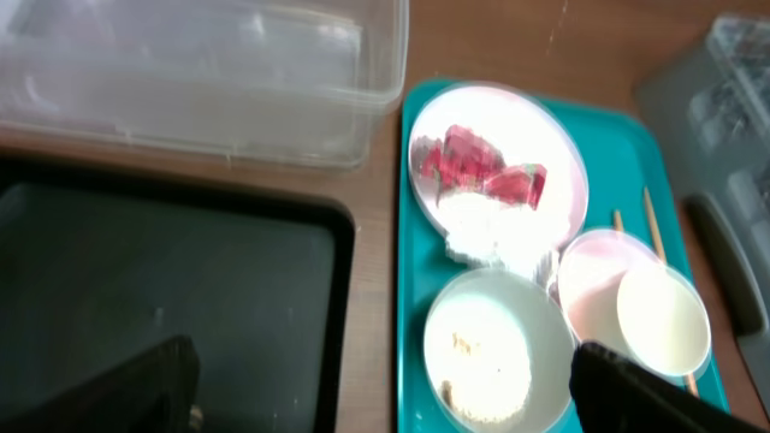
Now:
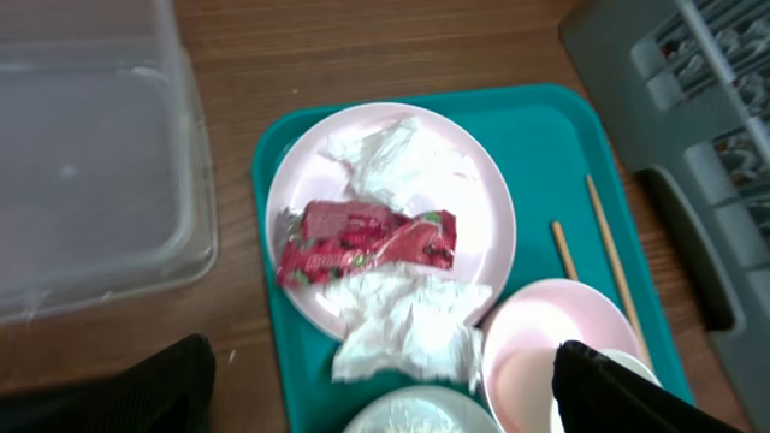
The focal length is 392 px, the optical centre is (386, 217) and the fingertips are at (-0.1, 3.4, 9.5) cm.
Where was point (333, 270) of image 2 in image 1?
[454, 179]
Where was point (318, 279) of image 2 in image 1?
[445, 180]
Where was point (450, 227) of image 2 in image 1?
[540, 183]
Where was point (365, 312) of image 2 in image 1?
[471, 216]
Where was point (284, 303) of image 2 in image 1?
[409, 199]
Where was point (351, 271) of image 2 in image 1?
[466, 186]
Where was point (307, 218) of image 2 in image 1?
[450, 133]
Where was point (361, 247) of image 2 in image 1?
[474, 174]
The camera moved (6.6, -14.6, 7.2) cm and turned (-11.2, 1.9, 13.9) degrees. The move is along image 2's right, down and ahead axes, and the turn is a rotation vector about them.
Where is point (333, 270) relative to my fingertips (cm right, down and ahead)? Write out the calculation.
Same point in image 1: (454, 179)
Lens distortion: small
With the camera's turn undone = (454, 179) rotated by (11.2, -1.9, -13.9) degrees = (422, 86)
Disparity in y = 86 − 270 = -184 px
Pixels from centre = 86 − 217 = -131 px
Depth = (focal length × move down − pixels from centre × move ahead) / disparity = (392 × (-14.6) − (-131) × 7.2) / (-184) = (-5723.2 − (-943.2)) / (-184) = -4780 / (-184) = 26.0 cm
Right of the camera = (x − centre x) × depth / focal length = (333 − 386) × 26.0 / 392 = -3.5 cm
Down from the camera = (y − centre y) × depth / focal length = (270 − 217) × 26.0 / 392 = 3.5 cm
From the fingertips = (right, down, depth) − fingertips = (-3.5, 3.5, 26.0) − (-0.1, 3.4, 9.5) = (-3.4, 0.1, 16.5) cm
Between the fingers? no
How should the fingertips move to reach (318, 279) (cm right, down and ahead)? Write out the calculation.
Same point in image 1: (445, 180)
Lens distortion: small
With the camera's turn undone = (445, 180) rotated by (11.2, -1.9, -13.9) degrees = (414, 89)
Disparity in y = 89 − 279 = -190 px
Pixels from centre = 89 − 217 = -128 px
Depth = (focal length × move down − pixels from centre × move ahead) / disparity = (392 × (-14.6) − (-128) × 7.2) / (-190) = (-5723.2 − (-921.6)) / (-190) = -4801.6 / (-190) = 25.3 cm
Right of the camera = (x − centre x) × depth / focal length = (318 − 386) × 25.3 / 392 = -4.4 cm
Down from the camera = (y − centre y) × depth / focal length = (279 − 217) × 25.3 / 392 = 4.0 cm
From the fingertips = (right, down, depth) − fingertips = (-4.4, 4.0, 25.3) − (-0.1, 3.4, 9.5) = (-4.3, 0.6, 15.8) cm
Between the fingers? no
